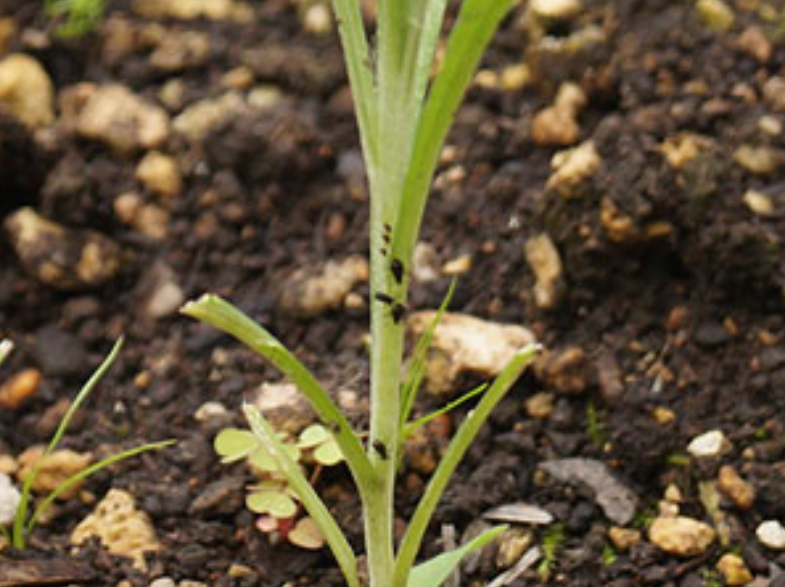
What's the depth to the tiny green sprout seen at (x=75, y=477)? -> approximately 38.5 cm
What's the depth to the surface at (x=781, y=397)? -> approximately 40.3 cm
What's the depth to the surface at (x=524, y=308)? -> approximately 42.1 cm
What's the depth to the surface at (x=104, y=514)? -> approximately 39.3 cm
